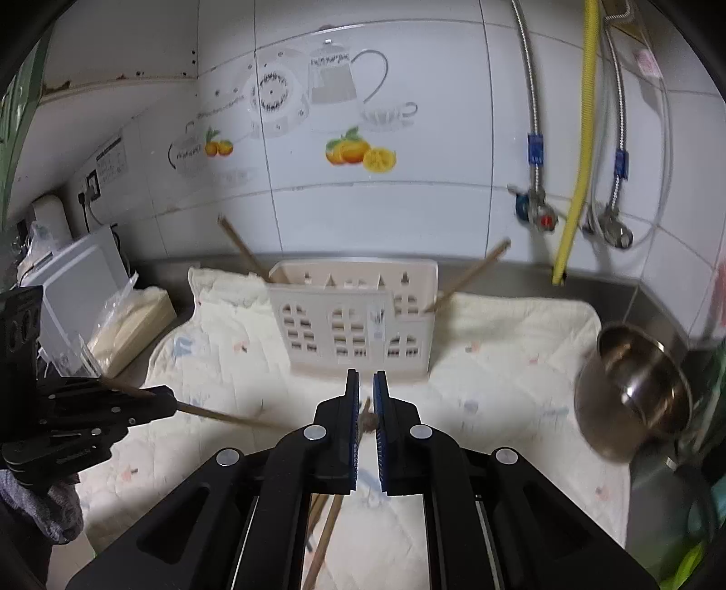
[INFO] the point at (427,271) depth estimate (inches): 12.5
[INFO] the box at (131,322) distance to camera (inches): 17.0
[INFO] the cream utensil caddy at (358,322) camera range (inches): 11.9
[INFO] nearest to cam (the point at (545,434)|the point at (230,193)): point at (545,434)
[INFO] direct distance the box at (131,322)–the cream utensil caddy at (358,322) (inches): 19.3
[INFO] sensor-to-point at (596,303) distance (inches): 13.5
